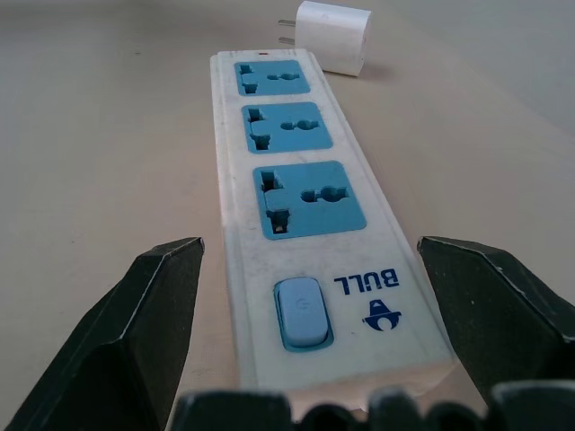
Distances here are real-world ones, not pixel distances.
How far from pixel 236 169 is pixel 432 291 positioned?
3.03 inches

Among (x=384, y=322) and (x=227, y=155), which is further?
(x=227, y=155)

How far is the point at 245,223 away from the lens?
0.373 feet

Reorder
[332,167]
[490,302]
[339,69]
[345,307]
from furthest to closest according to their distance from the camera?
[339,69] → [332,167] → [345,307] → [490,302]

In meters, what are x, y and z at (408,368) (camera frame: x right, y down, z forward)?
(0.030, 0.037, 0.084)

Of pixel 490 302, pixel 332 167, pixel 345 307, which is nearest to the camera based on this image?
pixel 490 302

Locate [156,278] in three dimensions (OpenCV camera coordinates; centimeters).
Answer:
(-2.5, 1.2, 6.9)

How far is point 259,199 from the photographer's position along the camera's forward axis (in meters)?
0.120

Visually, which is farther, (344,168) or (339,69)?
(339,69)

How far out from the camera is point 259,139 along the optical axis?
0.477 feet

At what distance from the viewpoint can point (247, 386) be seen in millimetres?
83

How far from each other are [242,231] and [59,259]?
0.085 m

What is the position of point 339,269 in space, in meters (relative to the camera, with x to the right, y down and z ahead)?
(0.016, 0.016, 0.101)

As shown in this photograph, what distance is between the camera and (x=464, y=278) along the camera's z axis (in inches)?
3.11

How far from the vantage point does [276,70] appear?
6.98 inches

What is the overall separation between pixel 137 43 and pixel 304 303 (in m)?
0.264

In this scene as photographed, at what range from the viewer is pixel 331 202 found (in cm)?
12.8

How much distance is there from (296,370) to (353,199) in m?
0.060

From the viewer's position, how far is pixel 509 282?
0.066 meters

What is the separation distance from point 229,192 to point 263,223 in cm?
1.9

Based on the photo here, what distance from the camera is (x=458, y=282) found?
81 millimetres

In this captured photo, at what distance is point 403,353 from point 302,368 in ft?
0.083
